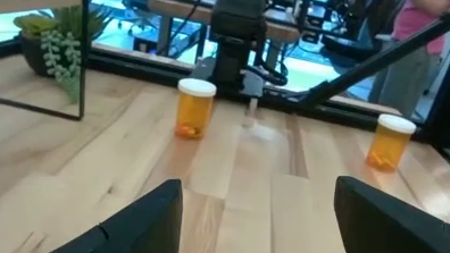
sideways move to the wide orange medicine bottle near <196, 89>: Left 4.5 cm.
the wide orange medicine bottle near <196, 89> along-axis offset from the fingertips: 32.7 cm.
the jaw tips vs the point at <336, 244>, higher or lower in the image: Higher.
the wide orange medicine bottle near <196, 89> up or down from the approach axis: Down.
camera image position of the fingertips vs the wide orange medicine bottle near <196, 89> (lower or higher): Lower.
